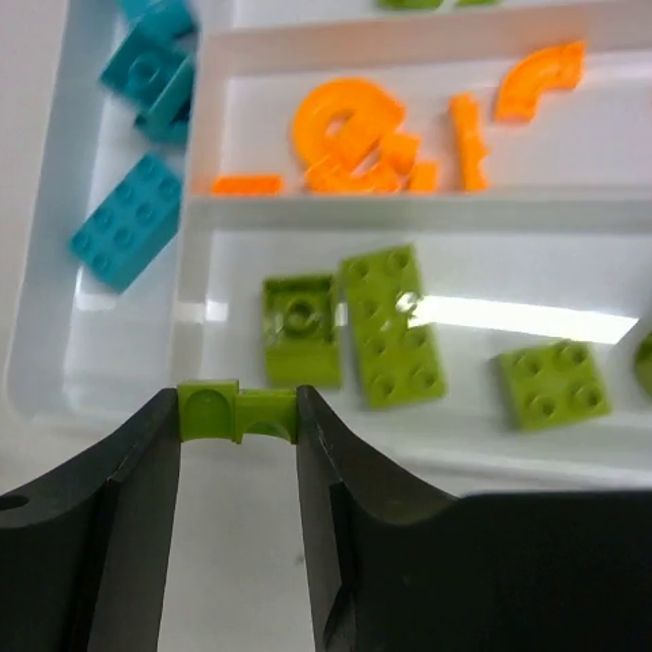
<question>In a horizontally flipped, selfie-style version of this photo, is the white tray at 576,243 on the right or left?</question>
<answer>Left</answer>
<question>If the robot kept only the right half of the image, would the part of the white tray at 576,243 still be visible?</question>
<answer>Yes</answer>
